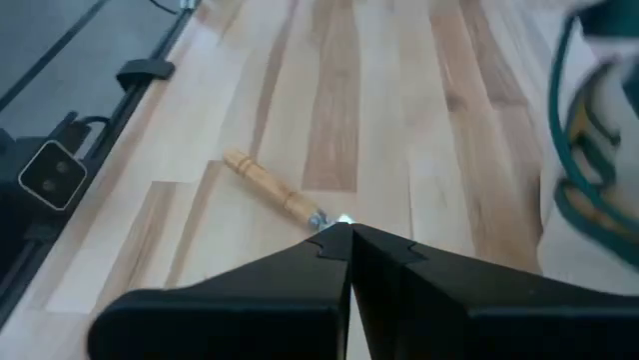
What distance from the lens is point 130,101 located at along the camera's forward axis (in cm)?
34.3

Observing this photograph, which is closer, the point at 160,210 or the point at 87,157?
the point at 160,210

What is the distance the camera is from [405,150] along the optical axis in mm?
292

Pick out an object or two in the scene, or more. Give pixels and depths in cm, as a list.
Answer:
- wooden handle (268, 184): 25.2 cm

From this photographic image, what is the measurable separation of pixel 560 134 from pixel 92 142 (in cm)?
35.7

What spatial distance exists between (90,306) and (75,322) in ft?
0.039

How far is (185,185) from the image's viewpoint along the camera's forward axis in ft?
0.908

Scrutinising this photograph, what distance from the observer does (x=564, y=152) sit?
0.527 ft

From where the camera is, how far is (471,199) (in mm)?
261

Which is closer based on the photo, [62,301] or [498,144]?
[62,301]

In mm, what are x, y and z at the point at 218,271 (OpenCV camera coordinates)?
(-73, 64, 233)

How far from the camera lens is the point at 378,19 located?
42.1 centimetres

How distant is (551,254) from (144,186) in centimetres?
30.5

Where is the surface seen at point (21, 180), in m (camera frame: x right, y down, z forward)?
(-0.207, -0.001, 0.223)

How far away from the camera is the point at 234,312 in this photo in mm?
34

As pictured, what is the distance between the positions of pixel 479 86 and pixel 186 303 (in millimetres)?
373

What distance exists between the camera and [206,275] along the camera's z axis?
23.1cm

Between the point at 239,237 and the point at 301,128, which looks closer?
the point at 239,237
